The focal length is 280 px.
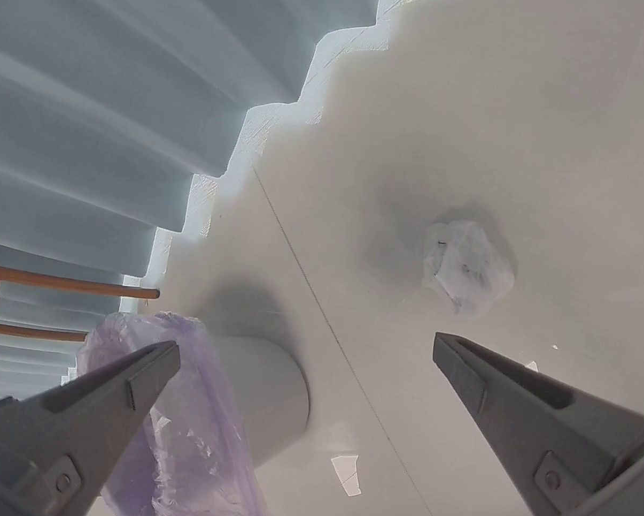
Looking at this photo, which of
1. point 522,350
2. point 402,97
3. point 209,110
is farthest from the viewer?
point 209,110

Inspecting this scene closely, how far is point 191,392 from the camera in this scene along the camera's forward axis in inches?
8.18

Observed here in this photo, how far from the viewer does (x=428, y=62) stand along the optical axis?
0.354 m

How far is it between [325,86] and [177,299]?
0.561 m

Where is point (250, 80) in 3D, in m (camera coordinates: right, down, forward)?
(-0.123, -0.302, 0.402)

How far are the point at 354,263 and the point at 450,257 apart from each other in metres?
0.157

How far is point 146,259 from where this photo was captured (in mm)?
647

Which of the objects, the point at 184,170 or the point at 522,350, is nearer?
the point at 522,350

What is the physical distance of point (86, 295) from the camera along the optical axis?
616mm

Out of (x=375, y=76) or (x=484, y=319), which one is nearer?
(x=484, y=319)

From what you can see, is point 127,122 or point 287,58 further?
point 287,58

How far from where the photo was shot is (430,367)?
31.1 centimetres

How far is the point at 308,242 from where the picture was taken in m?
0.428

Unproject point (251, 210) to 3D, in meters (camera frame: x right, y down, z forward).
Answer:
(-0.135, -0.089, 0.510)

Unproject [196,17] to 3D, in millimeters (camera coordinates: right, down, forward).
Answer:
(-169, -316, 262)

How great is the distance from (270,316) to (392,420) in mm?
237

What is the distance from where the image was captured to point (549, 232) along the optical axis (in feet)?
0.845

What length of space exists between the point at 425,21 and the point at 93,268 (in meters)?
0.894

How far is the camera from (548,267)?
0.839 feet

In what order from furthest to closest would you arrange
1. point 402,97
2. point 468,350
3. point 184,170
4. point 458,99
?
point 184,170
point 402,97
point 458,99
point 468,350

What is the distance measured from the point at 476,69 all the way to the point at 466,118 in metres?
0.088

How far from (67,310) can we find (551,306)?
1.027 metres

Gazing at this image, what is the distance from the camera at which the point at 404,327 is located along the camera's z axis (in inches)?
13.15
